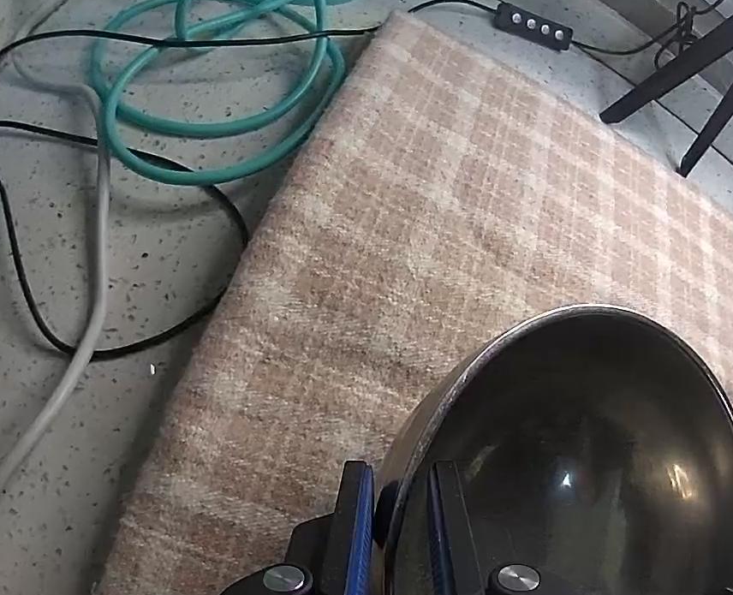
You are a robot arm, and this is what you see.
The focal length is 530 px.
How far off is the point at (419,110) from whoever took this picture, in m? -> 0.258 m
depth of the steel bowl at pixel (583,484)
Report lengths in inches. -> 6.5 in
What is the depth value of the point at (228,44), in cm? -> 24.7 cm
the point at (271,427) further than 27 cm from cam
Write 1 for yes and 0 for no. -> 0
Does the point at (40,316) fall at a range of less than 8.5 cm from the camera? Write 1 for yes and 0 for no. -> 0
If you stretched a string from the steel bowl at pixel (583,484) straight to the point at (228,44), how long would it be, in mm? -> 262 mm
